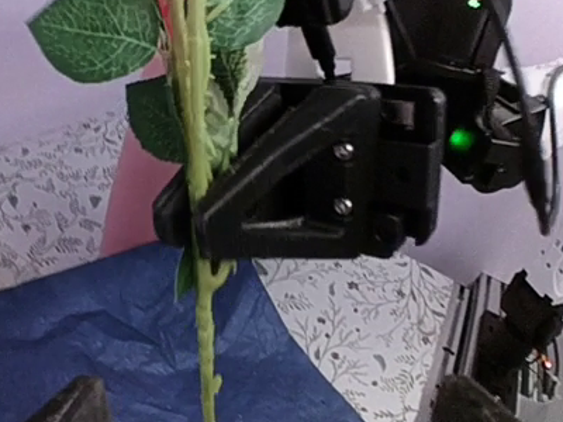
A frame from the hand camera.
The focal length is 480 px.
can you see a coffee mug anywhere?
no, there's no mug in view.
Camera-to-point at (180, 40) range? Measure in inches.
approximately 5in
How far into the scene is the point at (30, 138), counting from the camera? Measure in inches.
approximately 28in
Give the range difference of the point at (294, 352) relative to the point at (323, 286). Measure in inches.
approximately -5in
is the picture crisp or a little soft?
it's a little soft and grainy, especially toward the bottom corners.
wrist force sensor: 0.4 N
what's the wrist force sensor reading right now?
the wrist force sensor reads 0.4 N.
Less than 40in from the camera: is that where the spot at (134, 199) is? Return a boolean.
true
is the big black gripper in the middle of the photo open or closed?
it's closed around the green stems.
